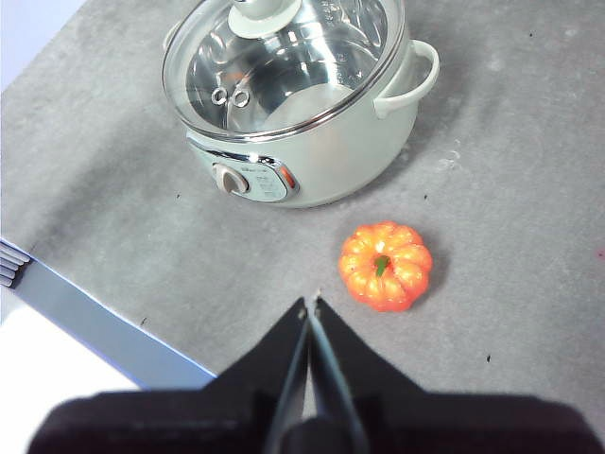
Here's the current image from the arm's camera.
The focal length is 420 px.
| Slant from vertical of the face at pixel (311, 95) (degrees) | 86 |
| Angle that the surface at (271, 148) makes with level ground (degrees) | 84 |
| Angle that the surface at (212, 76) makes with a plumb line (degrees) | 8 |
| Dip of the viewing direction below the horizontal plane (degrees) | 58 |
